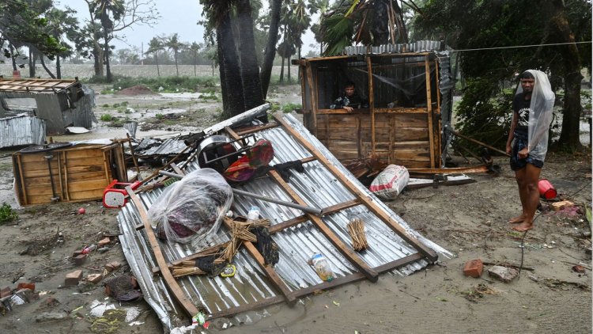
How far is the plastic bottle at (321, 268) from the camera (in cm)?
393.9
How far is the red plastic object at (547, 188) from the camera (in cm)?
589.5
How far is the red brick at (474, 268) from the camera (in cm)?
407.0
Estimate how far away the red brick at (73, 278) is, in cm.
440.2
